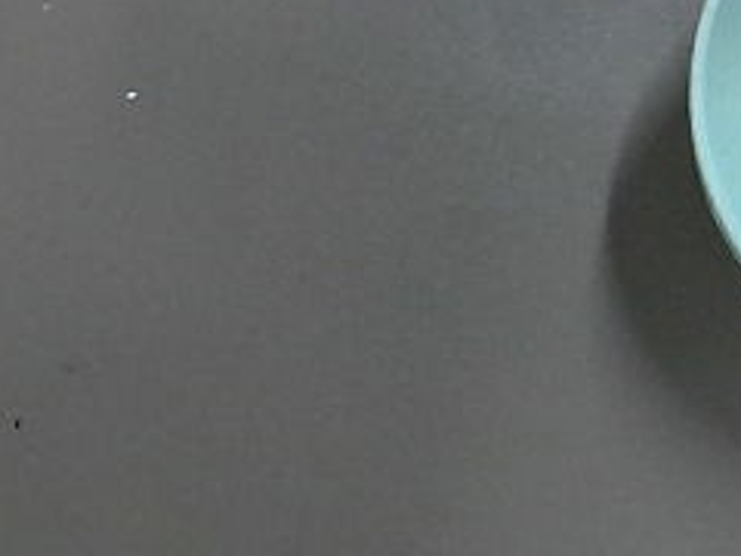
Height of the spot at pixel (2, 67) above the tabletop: 0.0 cm
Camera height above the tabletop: 37.5 cm
